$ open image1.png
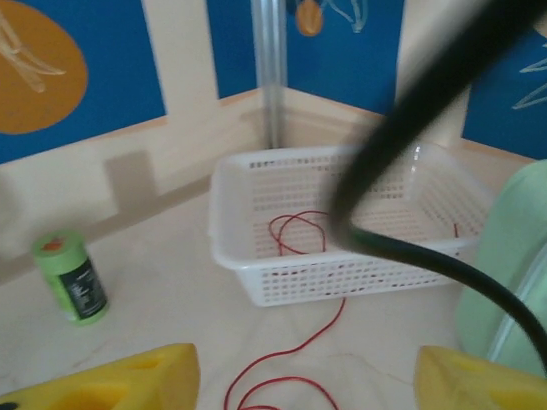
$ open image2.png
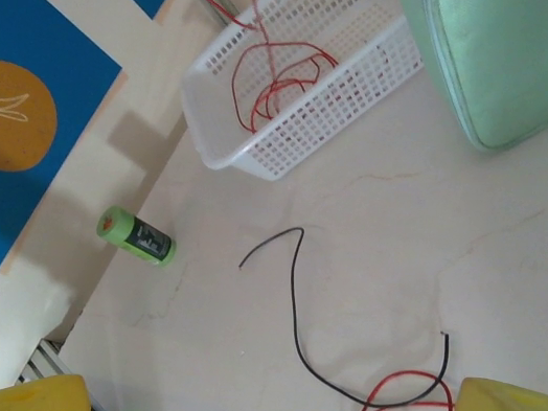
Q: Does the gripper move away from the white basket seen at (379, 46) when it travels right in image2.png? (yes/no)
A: No
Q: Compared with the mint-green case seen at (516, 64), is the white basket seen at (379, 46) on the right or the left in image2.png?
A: Left
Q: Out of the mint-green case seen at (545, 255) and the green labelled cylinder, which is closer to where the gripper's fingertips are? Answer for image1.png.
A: The mint-green case
